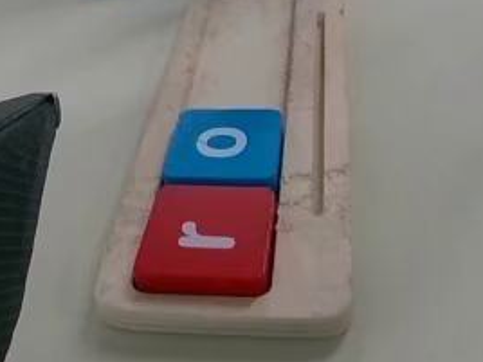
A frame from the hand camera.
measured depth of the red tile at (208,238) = 6.4 in
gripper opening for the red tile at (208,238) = 1.2 in
